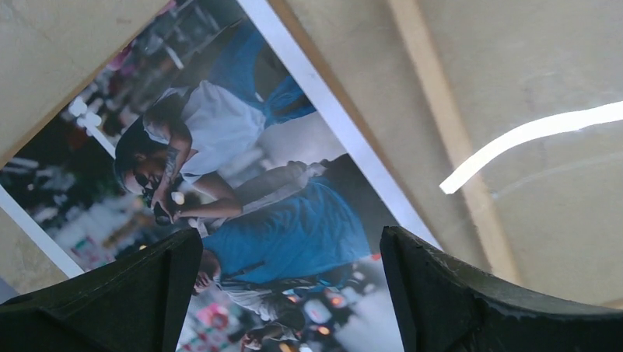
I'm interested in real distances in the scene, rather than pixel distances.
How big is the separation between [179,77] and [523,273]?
0.314m

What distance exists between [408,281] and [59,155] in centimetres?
30.1

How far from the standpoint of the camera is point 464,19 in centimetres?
22.6

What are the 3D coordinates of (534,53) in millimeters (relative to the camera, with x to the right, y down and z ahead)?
(153, -84, 227)

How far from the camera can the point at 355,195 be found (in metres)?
0.263

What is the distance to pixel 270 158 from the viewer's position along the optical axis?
0.263 m

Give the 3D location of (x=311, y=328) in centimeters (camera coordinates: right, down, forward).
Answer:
(0.0, 13.9, 30.2)

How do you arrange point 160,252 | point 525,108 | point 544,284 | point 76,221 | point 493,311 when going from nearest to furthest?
point 493,311 → point 160,252 → point 525,108 → point 544,284 → point 76,221

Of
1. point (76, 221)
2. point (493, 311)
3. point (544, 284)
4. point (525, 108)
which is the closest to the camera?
point (493, 311)

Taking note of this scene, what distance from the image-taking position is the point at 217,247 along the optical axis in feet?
0.951

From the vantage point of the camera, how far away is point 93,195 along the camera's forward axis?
287 millimetres

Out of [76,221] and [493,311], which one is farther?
[76,221]

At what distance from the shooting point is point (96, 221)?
0.294 metres

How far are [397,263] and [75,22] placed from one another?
0.291m

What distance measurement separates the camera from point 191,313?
1.023ft

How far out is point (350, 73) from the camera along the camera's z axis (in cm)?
24.3

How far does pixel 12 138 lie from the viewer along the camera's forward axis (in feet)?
0.930

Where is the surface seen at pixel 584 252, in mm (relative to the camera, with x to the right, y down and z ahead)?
(215, 60, 261)

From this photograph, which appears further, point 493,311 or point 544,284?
point 544,284

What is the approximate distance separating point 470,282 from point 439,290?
0.011m

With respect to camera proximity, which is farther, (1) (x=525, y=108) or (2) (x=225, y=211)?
(2) (x=225, y=211)

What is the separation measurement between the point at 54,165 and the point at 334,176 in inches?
9.43

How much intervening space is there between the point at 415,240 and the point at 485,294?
0.047m
